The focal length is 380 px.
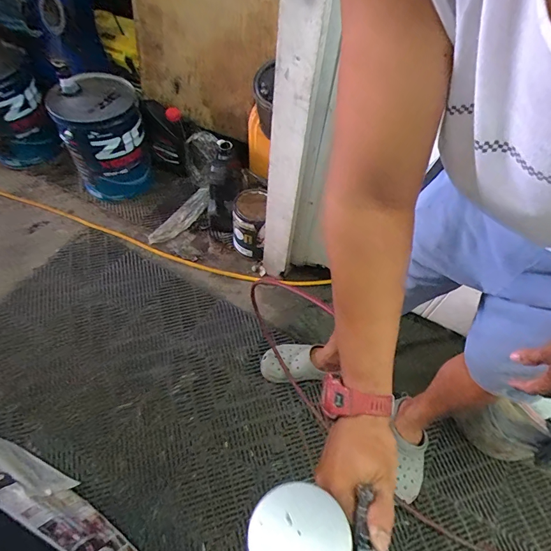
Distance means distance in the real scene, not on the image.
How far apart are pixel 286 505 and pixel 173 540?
0.823m

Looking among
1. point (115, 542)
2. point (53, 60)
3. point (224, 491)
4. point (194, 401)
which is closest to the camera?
point (115, 542)

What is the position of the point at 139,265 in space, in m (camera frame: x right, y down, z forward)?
(-0.494, -0.036, 1.368)

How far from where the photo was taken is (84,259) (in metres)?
1.332

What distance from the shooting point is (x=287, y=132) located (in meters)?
0.861

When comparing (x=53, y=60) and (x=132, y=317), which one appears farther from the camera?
(x=53, y=60)

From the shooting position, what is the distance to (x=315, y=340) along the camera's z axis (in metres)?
1.303

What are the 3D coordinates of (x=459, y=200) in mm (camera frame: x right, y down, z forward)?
(268, -109, 547)

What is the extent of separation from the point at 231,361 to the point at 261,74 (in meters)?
0.858

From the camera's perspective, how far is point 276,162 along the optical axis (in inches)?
37.91

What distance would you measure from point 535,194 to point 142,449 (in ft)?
3.553

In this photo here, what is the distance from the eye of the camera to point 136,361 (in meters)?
1.162

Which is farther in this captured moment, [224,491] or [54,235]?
[54,235]

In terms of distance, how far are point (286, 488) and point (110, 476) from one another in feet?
2.862

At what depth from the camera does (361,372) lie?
40.3 cm

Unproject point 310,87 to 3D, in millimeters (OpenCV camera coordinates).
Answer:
(71, -384, 768)

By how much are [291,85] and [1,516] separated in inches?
36.12

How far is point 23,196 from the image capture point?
150.9 centimetres

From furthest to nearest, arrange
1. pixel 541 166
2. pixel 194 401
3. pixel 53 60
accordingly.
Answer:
pixel 53 60
pixel 194 401
pixel 541 166

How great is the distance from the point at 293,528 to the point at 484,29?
0.364m

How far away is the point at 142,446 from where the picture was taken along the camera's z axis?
103.9 cm

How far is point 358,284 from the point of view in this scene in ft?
1.236

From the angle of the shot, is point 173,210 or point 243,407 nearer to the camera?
point 243,407
